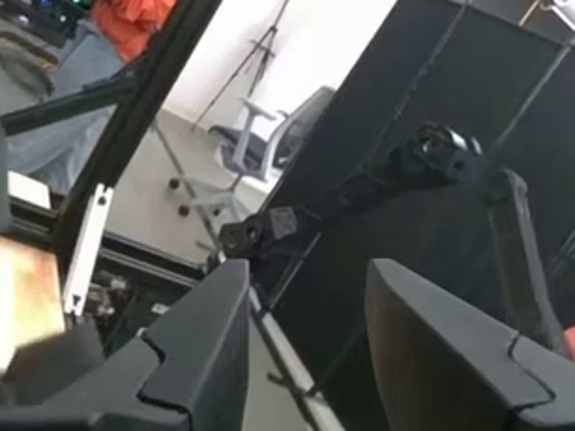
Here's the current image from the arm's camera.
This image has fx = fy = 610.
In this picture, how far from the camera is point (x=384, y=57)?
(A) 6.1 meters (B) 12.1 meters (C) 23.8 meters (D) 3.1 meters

D

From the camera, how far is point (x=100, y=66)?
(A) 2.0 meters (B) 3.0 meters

A

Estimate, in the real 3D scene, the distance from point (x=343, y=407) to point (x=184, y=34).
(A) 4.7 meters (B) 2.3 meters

B

